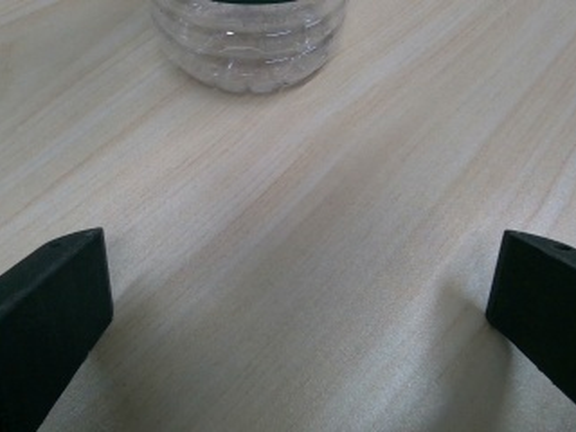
Judging from the image, how far is the spot at (294, 218) from the spot at (499, 128)?
(A) 33.6 centimetres (B) 15.8 centimetres (C) 7.4 centimetres
-> C
Pick the nearer of the spot at (92, 247) and the spot at (299, 191).
(A) the spot at (299, 191) (B) the spot at (92, 247)
-> B
the spot at (375, 117) further than 20 centimetres from cam
(A) No (B) Yes
-> A
The spot at (499, 128) or the spot at (13, 261): which one is nearer the camera?
(A) the spot at (499, 128) (B) the spot at (13, 261)
-> B
distance from camera to the spot at (461, 314)?
(A) 3.6 centimetres (B) 17.1 centimetres (C) 6.0 centimetres (D) 10.1 centimetres
-> D
